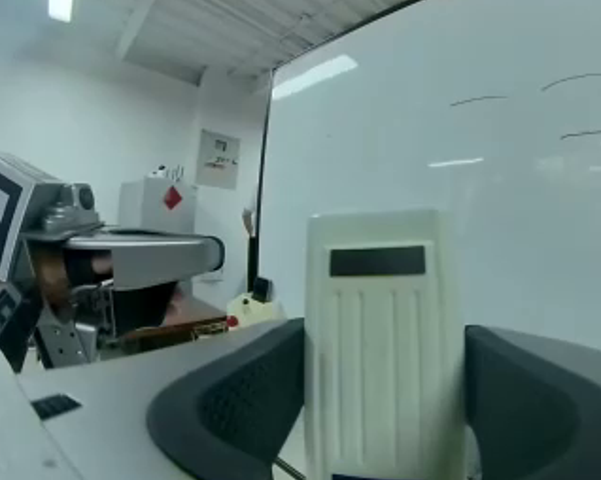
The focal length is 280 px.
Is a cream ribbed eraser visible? yes
